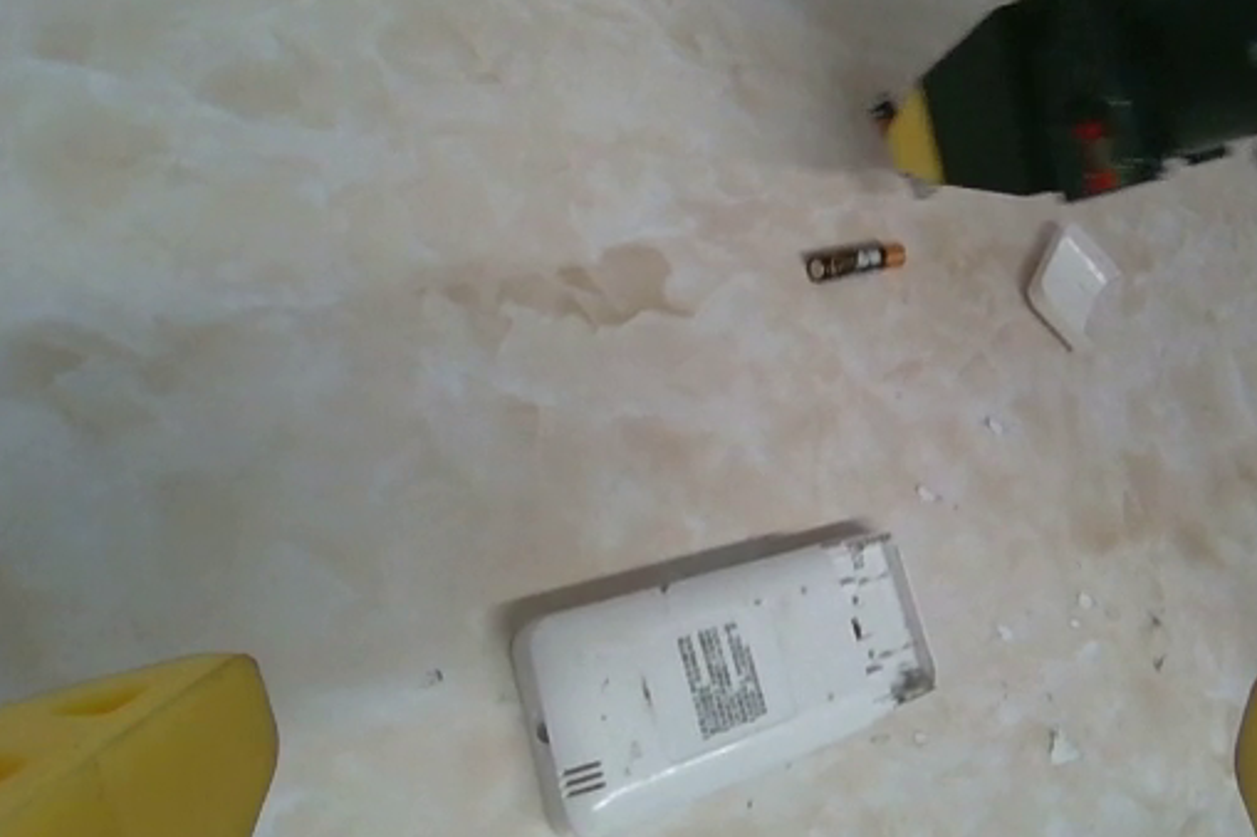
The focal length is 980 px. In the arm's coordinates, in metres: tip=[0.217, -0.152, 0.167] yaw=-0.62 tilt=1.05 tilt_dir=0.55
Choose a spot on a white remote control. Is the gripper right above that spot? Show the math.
White remote control: pixel (716, 674)
Spot straight below the gripper: (346, 784)
Gap right in the image ≈ 0.083 m
Gap up in the image ≈ 0.028 m
Image right, in the arm's axes = (cos(yaw), sin(yaw)) = (cos(-0.62), sin(-0.62)) = (0.814, -0.581)
Image up, in the arm's axes = (-sin(yaw), cos(yaw)) = (0.581, 0.814)
Move = gap right × image right + gap up × image up = 0.083 × (0.814, -0.581) + 0.028 × (0.581, 0.814) = (0.084, -0.025) m
Target = tip + move = (0.217, -0.152) + (0.084, -0.025) = (0.301, -0.177) m
Distance to move = √(0.084² + (-0.025)²) = 0.088 m
Lined up (within 0.02 m)? 0.088 ≥ 0.02, so no
